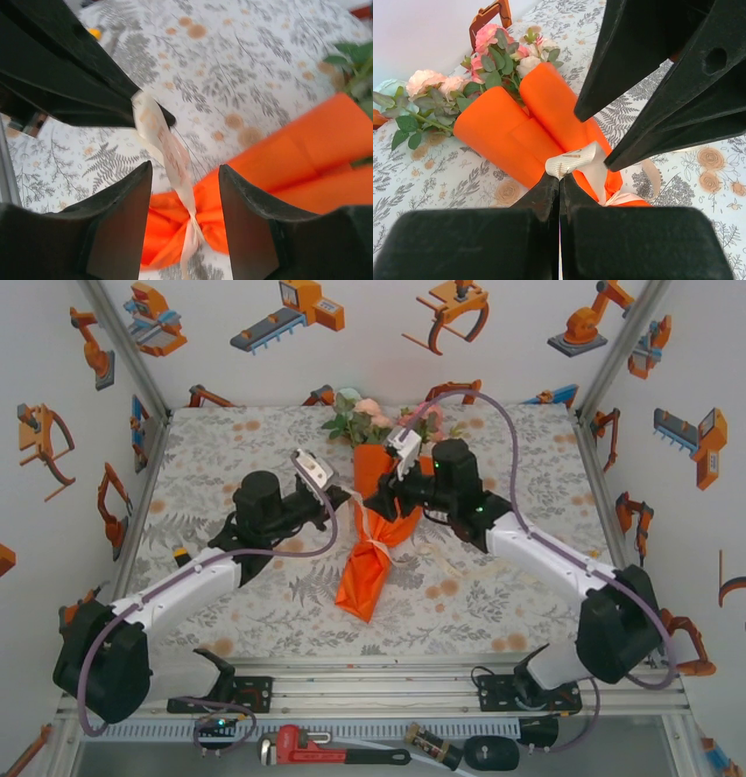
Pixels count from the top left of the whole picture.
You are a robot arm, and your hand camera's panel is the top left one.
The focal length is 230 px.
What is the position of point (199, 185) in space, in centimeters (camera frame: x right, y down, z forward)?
(1.5, 6.0, 29.7)

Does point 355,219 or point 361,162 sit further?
point 361,162

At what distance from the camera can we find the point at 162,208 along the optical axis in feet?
0.921

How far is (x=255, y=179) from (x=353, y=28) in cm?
39.6

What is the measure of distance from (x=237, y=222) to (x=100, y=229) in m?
0.056

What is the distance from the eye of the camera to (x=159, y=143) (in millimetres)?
153

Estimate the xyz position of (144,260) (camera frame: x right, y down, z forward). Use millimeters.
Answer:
(-51, 146, 273)

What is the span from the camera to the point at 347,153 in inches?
10.02

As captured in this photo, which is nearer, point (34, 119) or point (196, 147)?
point (34, 119)

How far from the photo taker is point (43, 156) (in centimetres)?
40.4

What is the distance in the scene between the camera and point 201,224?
11.33 inches

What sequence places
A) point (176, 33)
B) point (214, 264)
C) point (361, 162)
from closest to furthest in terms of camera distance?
point (361, 162)
point (214, 264)
point (176, 33)

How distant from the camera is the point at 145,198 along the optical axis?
4.98 inches

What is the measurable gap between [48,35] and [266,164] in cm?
22.9

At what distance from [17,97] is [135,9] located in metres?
0.475

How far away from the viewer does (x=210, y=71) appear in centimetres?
43.6

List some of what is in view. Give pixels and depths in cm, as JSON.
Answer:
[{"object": "paper", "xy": [303, 146], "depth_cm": 26.9}]

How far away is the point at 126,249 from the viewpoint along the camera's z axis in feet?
0.296
